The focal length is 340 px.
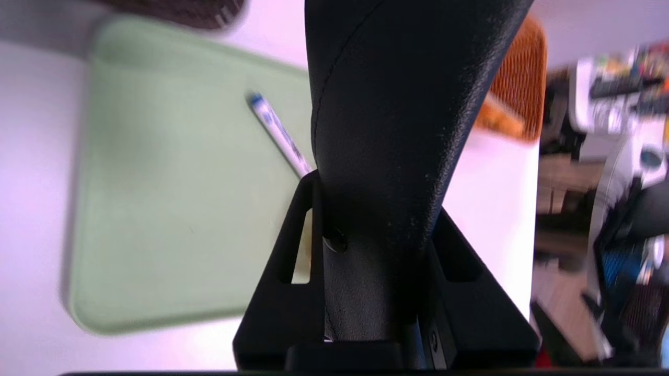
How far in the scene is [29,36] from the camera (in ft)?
0.835

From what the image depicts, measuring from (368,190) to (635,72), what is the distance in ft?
3.676

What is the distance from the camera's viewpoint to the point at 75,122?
0.270 metres

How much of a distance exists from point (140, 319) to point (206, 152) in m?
0.162

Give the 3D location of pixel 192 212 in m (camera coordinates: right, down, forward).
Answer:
(-0.135, 0.021, 0.321)

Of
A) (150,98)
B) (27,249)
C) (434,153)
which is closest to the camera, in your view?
(434,153)

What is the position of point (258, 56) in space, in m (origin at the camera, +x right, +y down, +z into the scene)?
(-0.080, -0.142, 0.354)

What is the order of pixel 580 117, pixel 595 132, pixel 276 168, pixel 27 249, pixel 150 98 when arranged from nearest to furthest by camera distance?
pixel 27 249
pixel 150 98
pixel 276 168
pixel 580 117
pixel 595 132

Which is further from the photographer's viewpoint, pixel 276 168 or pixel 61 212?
pixel 276 168

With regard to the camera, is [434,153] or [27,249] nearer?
[434,153]

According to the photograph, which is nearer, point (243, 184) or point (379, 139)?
point (379, 139)

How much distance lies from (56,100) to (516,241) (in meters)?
0.724

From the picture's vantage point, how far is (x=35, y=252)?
257 mm

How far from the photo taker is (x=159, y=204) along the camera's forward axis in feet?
1.000

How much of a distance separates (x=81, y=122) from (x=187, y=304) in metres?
0.183

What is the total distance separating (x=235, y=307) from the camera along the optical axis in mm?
346

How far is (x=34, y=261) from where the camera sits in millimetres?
257

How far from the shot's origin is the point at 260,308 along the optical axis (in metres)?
0.070

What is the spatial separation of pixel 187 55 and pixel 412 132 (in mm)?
309

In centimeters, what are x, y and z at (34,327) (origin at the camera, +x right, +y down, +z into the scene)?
(-23.1, 10.6, 25.8)

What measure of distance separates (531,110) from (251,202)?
462 mm

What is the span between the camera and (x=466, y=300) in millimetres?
72

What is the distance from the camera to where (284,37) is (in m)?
0.376
